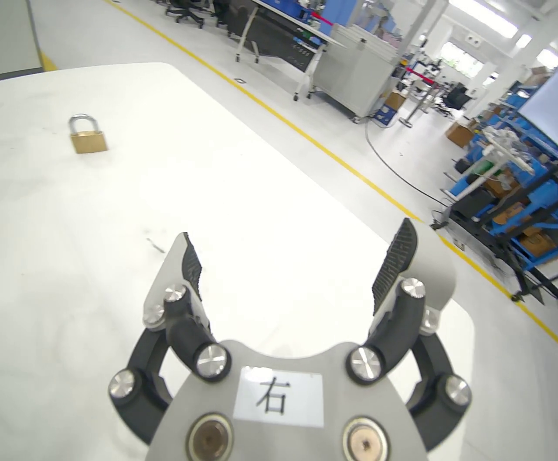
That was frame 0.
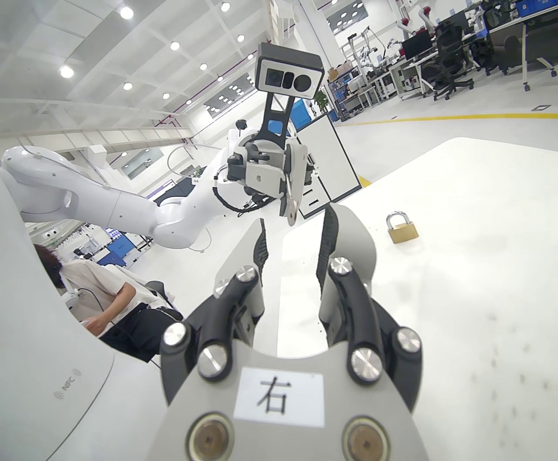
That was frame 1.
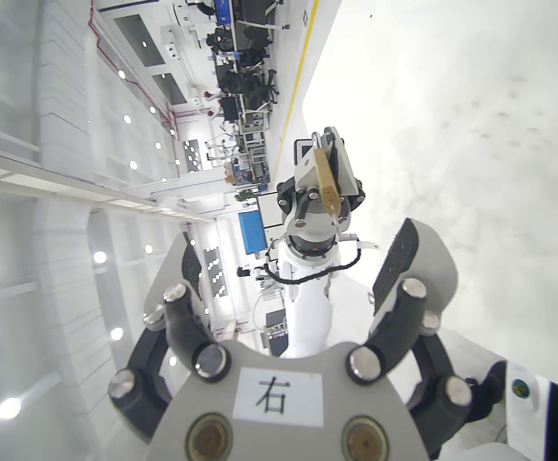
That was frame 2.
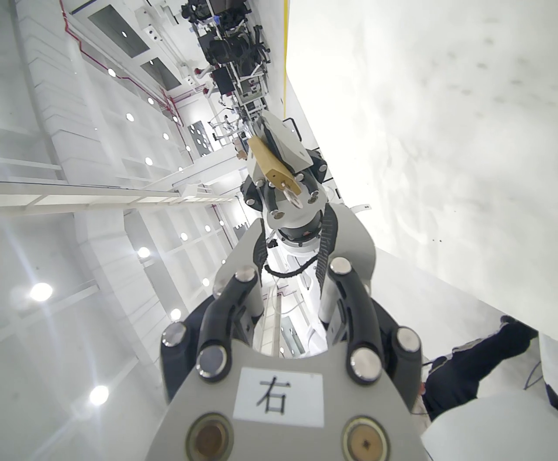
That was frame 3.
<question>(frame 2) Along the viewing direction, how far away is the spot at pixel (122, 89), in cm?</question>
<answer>Approx. 419.9 cm.</answer>
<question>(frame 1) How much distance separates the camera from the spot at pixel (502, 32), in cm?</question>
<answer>Approx. 243.8 cm.</answer>
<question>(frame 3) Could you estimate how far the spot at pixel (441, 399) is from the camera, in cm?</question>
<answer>Approx. 87.7 cm.</answer>
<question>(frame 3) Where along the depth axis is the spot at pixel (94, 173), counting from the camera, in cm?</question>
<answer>Approx. 304.8 cm.</answer>
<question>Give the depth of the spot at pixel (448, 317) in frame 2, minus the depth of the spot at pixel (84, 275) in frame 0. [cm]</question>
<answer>9.6 cm.</answer>
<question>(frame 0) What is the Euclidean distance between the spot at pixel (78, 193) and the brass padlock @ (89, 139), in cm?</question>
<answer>Approx. 9.3 cm.</answer>
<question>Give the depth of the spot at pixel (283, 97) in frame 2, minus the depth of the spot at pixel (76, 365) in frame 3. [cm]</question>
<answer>153.9 cm.</answer>
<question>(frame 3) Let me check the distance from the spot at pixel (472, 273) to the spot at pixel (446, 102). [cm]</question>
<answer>Approx. 22.2 cm.</answer>
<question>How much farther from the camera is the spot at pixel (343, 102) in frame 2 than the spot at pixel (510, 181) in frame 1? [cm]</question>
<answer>10.0 cm.</answer>
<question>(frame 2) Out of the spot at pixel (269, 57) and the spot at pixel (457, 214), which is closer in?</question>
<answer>The spot at pixel (457, 214).</answer>
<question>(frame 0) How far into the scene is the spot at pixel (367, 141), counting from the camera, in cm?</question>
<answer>Approx. 271.7 cm.</answer>
